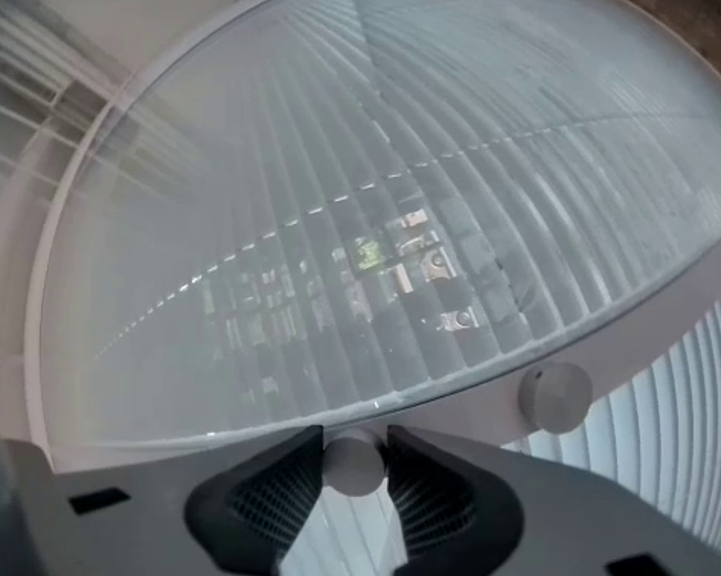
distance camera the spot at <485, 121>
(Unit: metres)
The depth is 0.168 metres.
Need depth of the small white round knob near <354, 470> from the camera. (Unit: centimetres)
Around 9.6 centimetres.
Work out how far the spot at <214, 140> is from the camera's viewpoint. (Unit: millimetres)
The camera is 257 millimetres from the spot at <214, 140>.
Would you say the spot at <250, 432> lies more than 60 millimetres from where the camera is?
yep
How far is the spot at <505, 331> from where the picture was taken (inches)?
4.8 inches.
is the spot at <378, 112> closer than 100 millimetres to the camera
nope
